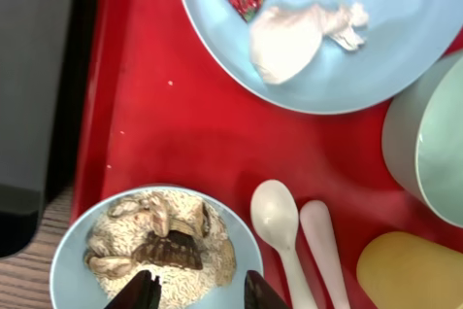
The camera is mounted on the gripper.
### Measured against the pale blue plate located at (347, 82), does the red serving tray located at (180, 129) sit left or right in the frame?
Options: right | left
left

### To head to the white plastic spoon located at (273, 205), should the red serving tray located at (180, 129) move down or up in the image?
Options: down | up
down

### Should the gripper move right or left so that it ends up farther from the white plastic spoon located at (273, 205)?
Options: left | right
left

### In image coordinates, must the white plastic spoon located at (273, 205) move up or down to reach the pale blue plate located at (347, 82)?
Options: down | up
up

